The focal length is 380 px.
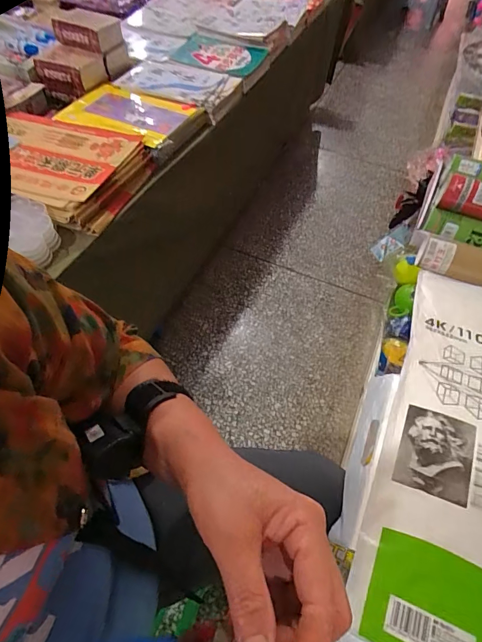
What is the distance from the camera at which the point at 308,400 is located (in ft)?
3.800

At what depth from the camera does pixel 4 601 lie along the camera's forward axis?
22.2 centimetres

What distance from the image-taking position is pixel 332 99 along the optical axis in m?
2.300

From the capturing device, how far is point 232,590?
0.644ft

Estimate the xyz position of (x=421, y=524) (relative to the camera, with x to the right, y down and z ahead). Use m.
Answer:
(0.211, 0.238, 0.446)

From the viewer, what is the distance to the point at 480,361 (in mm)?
563

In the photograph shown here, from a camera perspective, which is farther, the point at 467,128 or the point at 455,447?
the point at 467,128

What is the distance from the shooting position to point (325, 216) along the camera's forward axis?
1.570 metres

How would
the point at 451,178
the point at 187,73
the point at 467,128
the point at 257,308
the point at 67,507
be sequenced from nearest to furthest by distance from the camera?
the point at 67,507 → the point at 451,178 → the point at 187,73 → the point at 257,308 → the point at 467,128

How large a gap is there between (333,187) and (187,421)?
5.078ft

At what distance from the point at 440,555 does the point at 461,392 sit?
8.14 inches

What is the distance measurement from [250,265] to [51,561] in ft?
4.093

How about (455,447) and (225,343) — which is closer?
(455,447)

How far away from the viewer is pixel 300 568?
0.206 meters

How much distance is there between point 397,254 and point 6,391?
1.104 meters

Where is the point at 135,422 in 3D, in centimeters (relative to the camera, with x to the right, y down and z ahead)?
(-8.8, 8.5, 31.8)

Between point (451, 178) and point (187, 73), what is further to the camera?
point (187, 73)

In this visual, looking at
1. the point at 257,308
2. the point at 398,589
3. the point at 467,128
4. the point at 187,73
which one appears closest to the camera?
the point at 398,589

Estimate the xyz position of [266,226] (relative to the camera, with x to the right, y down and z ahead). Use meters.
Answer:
(0.105, -0.387, 1.562)

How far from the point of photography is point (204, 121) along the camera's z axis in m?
1.015

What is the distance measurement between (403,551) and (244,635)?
0.328m

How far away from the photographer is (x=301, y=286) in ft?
4.571

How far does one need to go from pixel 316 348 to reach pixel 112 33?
3.566 feet
